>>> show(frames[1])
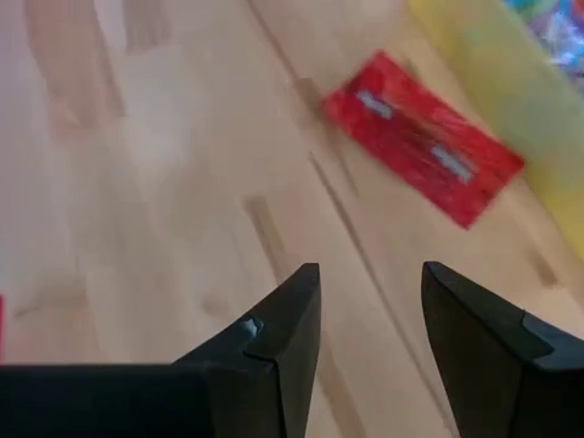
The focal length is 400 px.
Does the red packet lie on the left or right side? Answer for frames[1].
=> Right
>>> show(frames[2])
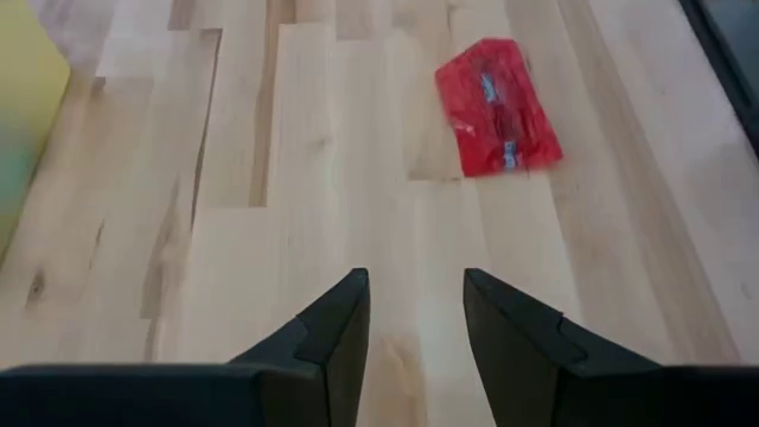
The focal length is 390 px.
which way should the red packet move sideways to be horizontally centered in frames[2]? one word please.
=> Left
